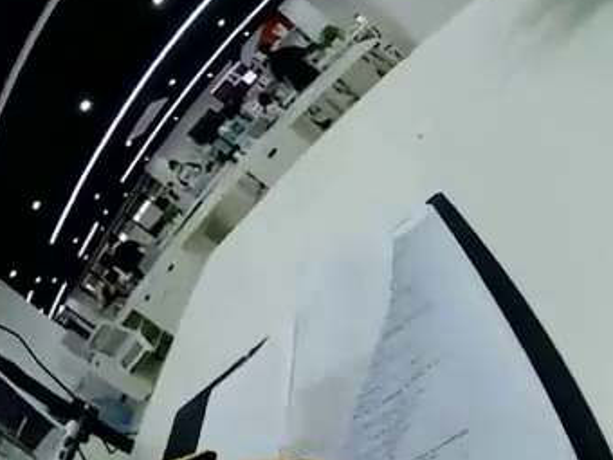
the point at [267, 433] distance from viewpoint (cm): 30
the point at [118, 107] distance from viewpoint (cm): 470
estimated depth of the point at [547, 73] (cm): 35
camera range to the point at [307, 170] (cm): 93
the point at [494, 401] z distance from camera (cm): 16
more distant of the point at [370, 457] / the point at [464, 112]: point at [464, 112]
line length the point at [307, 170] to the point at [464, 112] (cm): 52
